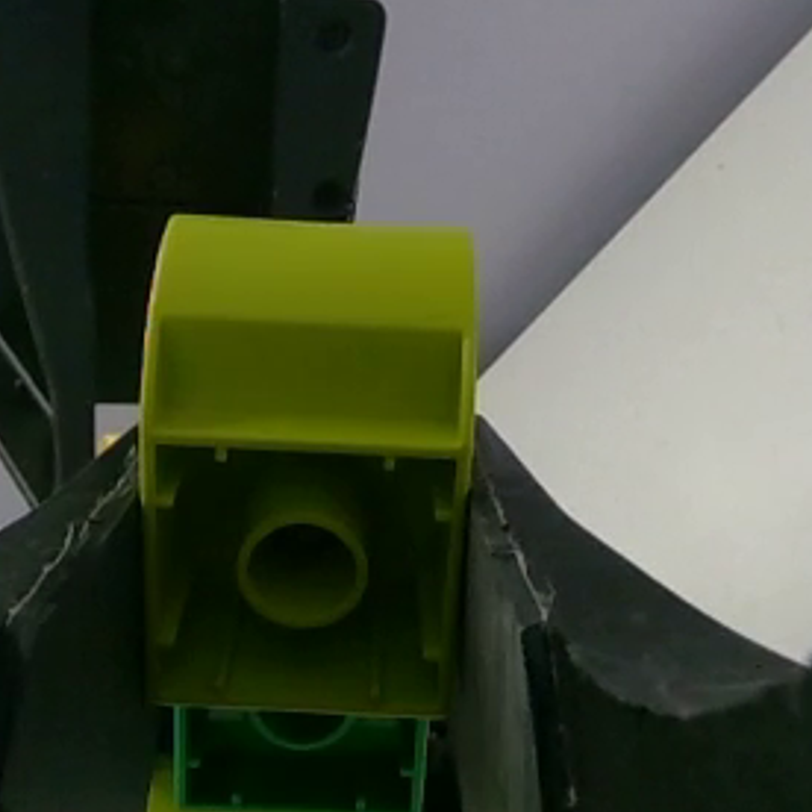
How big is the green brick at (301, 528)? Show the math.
Actual span ≈ 5.2 cm
Opposite edges: (291, 709), (318, 224)
Span in pixels = sqrt((318 - 291)^2 + (709 - 224)^2) = 486 px
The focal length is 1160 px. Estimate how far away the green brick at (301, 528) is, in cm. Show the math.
Distance from the camera = focal length * actual span / span in pixels = 1160 * 5.2 / 486 = 12.4 cm
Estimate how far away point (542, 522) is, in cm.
10.2
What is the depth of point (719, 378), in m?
0.610
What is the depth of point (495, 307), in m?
0.841
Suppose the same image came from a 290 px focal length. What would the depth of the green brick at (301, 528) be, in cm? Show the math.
Distance from the camera = focal length * actual span / span in pixels = 290 * 5.2 / 486 = 3.1 cm
